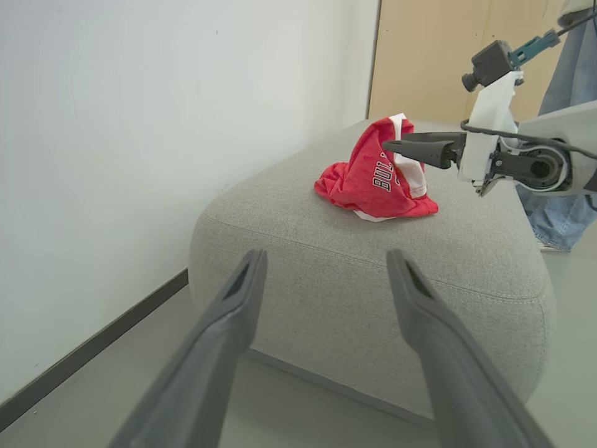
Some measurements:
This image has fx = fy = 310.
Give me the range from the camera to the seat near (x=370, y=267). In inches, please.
Around 15.2 inches.
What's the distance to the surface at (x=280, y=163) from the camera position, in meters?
It's 0.675 meters away.
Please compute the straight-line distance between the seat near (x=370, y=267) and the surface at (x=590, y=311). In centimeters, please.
79.3 centimeters or so.
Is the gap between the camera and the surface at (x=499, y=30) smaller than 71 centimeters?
no
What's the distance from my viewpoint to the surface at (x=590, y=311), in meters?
Somewhere near 0.727 meters.
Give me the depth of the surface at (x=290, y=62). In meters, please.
Approximately 1.028 meters.
